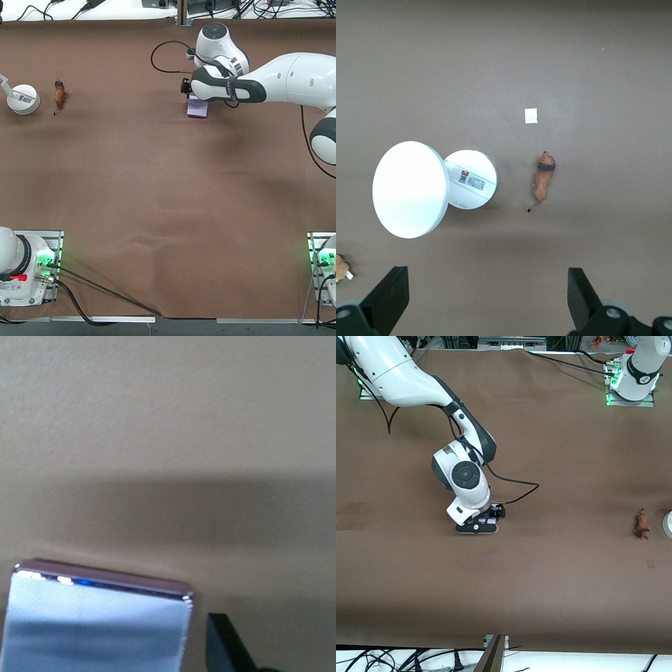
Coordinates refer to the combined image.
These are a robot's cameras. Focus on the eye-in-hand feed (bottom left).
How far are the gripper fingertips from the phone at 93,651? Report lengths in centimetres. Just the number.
1.1
